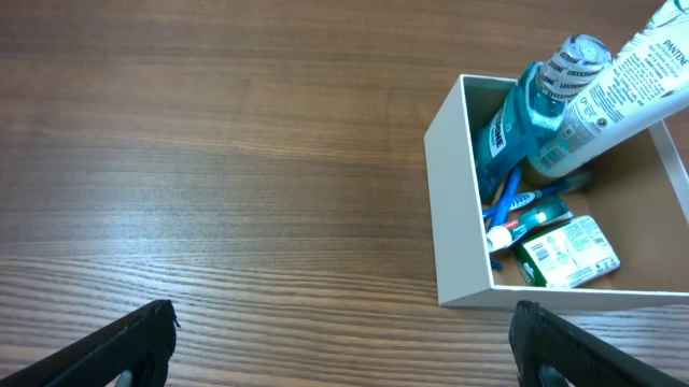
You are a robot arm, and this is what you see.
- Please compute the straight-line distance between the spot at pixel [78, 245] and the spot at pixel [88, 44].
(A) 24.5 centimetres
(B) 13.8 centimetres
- A
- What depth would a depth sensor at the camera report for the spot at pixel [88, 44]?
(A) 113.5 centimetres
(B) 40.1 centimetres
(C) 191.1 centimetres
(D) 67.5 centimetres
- B
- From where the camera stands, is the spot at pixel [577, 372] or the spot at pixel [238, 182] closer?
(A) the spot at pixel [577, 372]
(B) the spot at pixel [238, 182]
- A
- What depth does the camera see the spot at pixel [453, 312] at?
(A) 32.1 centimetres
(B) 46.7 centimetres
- A
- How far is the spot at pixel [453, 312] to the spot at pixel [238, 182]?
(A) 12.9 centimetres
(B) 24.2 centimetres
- B
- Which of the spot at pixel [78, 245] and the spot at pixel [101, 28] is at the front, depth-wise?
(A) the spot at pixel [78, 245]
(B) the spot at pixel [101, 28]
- A
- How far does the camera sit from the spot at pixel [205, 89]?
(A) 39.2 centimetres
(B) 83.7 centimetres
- A
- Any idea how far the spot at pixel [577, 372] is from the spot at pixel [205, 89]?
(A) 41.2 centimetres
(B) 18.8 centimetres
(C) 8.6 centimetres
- A
